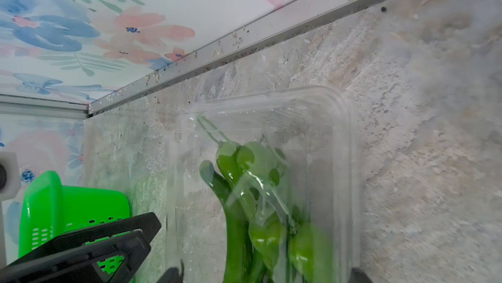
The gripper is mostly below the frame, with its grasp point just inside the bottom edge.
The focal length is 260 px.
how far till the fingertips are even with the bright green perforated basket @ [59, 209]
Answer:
17.3 cm.
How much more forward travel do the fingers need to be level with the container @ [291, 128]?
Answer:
12.6 cm.
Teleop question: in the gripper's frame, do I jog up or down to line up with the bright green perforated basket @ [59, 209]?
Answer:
Down.
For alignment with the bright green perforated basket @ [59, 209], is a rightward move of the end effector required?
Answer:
Nope.
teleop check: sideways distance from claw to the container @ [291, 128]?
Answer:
Right by 1.6 cm.
